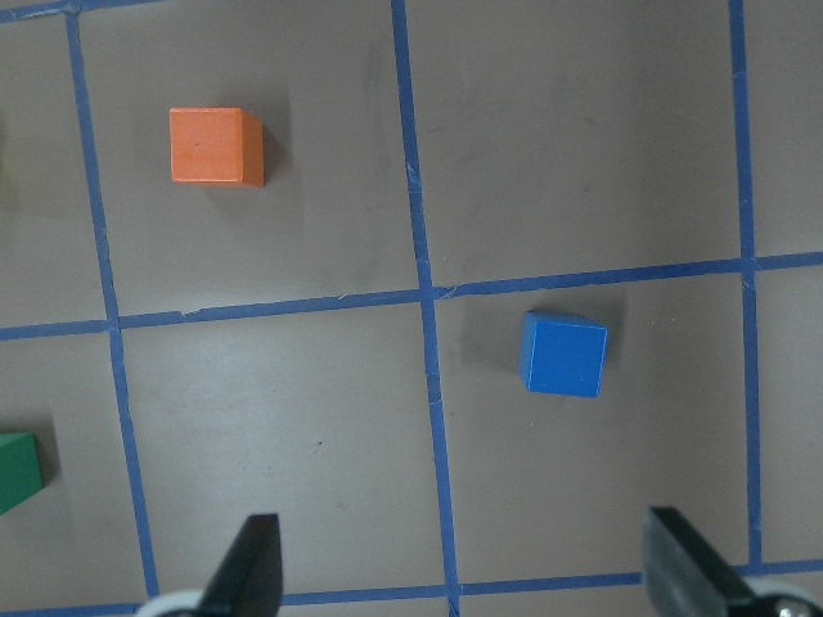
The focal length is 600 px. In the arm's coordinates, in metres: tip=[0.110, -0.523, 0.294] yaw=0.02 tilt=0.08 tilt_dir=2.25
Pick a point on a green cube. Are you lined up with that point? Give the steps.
Green cube: pixel (21, 481)
Where the gripper would land: (450, 365)
Gap right in the image: about -0.334 m
Gap up in the image: about -0.082 m
Image right, in the arm's axes = (cos(yaw), sin(yaw)) = (cos(0.02), sin(0.02)) = (1.000, 0.020)
Image up, in the arm's axes = (-sin(yaw), cos(yaw)) = (-0.020, 1.000)
Move = gap right * image right + gap up * image up = -0.334 * (1.000, 0.020) + (-0.082) * (-0.020, 1.000) = (-0.332, -0.089) m
Goal = tip + move = (0.110, -0.523) + (-0.332, -0.089) = (-0.222, -0.612) m
Length of the move = sqrt((-0.332)^2 + (-0.089)^2) = 0.344 m
Lined up (within 0.02 m)? 0.344 >= 0.02, so no
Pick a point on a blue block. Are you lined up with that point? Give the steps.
Blue block: pixel (563, 347)
Where the gripper would land: (450, 365)
Gap right in the image: about 0.075 m
Gap up in the image: about 0.017 m
Image right, in the arm's axes = (cos(yaw), sin(yaw)) = (cos(0.02), sin(0.02)) = (1.000, 0.020)
Image up, in the arm's axes = (-sin(yaw), cos(yaw)) = (-0.020, 1.000)
Move = gap right * image right + gap up * image up = 0.075 * (1.000, 0.020) + 0.017 * (-0.020, 1.000) = (0.075, 0.019) m
Goal = tip + move = (0.110, -0.523) + (0.075, 0.019) = (0.185, -0.504) m
Length of the move = sqrt(0.075^2 + 0.019^2) = 0.077 m
Lined up (within 0.02 m)? 0.077 >= 0.02, so no
